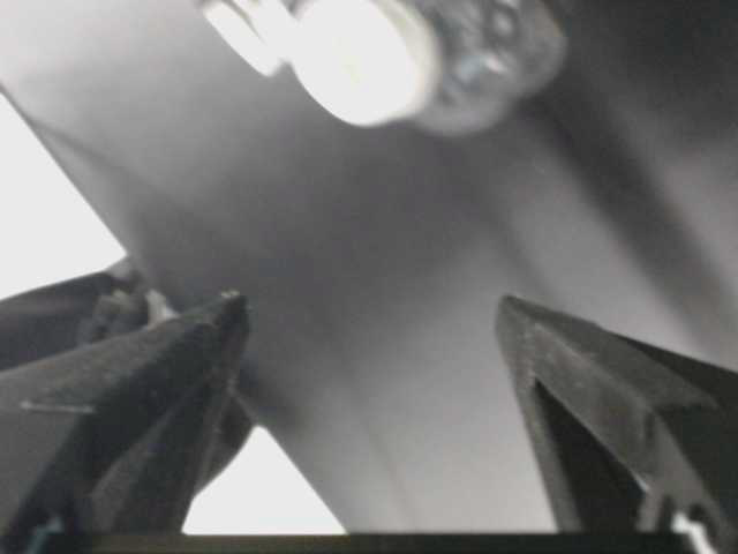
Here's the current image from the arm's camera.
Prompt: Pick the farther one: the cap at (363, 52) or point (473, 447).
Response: Point (473, 447)

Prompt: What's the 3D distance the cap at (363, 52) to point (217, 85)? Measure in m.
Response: 0.262 m

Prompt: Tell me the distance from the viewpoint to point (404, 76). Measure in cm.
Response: 20.3 cm

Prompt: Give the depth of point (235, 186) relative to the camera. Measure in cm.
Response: 46.0 cm

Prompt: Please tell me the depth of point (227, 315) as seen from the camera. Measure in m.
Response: 0.142 m

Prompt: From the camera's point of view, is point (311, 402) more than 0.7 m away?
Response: No

